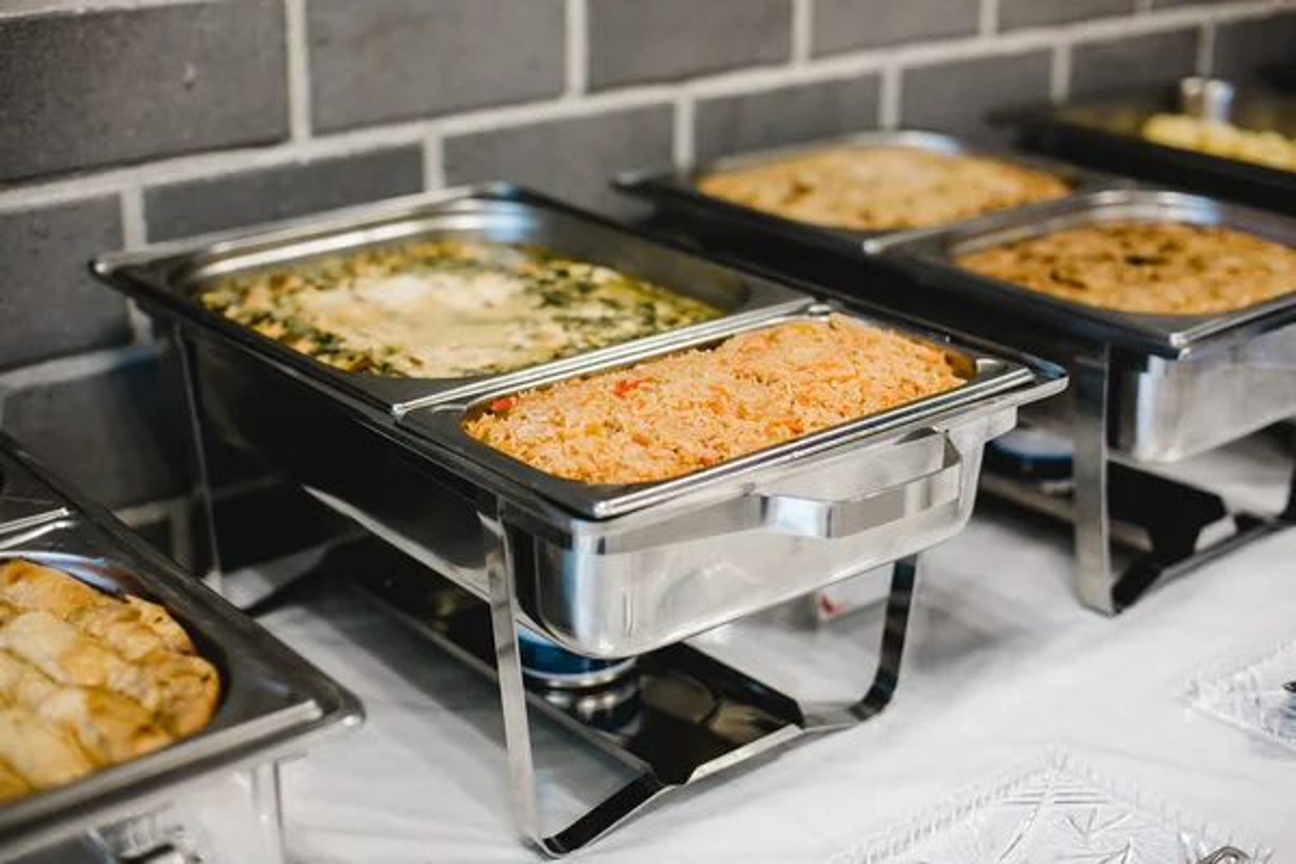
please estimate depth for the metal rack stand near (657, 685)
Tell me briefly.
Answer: That's 1.79 m.
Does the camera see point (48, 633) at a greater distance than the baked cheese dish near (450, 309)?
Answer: No.
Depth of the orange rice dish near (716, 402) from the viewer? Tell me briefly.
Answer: Close to 1.61 m.
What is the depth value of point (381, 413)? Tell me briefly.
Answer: Point (381, 413) sits about 1.58 m away.
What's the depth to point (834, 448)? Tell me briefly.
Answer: That's 1.53 m.
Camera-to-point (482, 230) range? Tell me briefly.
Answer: 1.99 m from the camera.
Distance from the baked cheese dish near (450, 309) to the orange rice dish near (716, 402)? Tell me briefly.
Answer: They're about 0.31 m apart.
